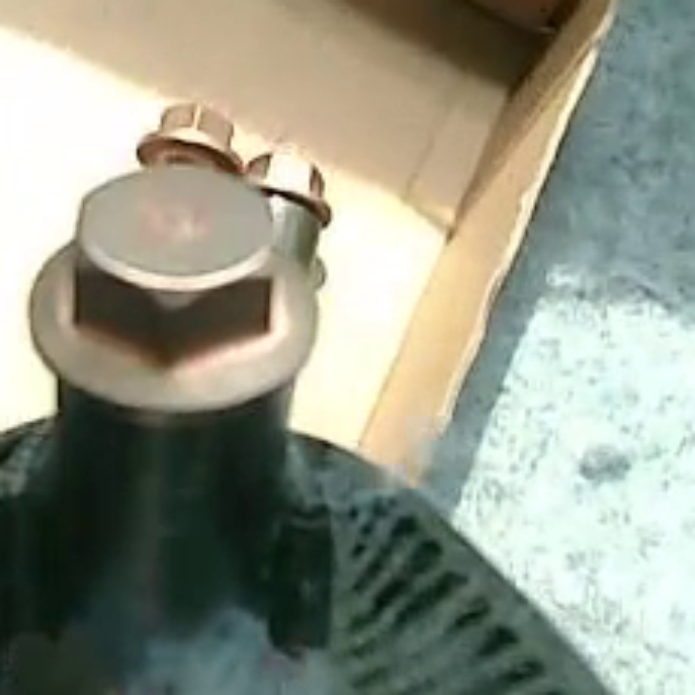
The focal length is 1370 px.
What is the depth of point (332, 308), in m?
0.268
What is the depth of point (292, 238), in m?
0.251
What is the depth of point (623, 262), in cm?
28.6
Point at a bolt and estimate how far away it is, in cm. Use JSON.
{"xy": [195, 135], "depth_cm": 25.3}
